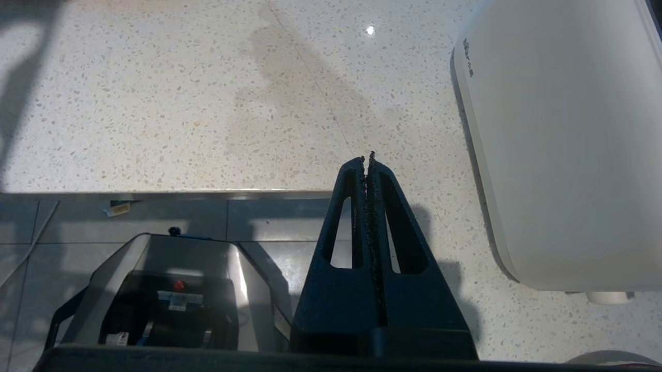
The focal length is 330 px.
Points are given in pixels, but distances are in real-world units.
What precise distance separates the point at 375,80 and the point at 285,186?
12.9 cm

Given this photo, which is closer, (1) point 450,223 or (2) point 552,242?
(2) point 552,242

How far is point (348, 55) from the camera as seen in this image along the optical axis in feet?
1.027

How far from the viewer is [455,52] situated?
0.985 feet

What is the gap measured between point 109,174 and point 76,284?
0.993m

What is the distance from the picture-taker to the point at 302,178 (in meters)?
0.286

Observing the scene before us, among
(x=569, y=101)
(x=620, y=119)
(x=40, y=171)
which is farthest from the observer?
(x=40, y=171)

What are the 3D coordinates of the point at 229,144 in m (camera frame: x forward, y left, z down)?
(0.290, 0.090, -0.038)

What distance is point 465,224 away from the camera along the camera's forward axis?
11.27 inches

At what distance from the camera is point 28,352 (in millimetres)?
953

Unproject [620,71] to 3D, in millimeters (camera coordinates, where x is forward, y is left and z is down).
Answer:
(161, -139, -57)

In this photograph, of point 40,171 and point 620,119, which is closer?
point 620,119

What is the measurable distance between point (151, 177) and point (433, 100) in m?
0.258

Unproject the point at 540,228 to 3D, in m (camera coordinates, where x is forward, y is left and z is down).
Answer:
(0.213, -0.133, 0.026)

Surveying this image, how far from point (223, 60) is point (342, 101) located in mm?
116

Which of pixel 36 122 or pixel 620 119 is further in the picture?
pixel 36 122

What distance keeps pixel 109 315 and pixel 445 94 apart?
2.213 feet

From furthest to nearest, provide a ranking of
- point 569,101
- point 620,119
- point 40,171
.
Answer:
1. point 40,171
2. point 569,101
3. point 620,119

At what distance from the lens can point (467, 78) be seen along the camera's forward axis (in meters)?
0.282

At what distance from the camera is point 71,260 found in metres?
1.027

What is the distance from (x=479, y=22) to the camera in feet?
0.860

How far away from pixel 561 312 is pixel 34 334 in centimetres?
130.5

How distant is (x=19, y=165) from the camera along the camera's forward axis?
0.277m
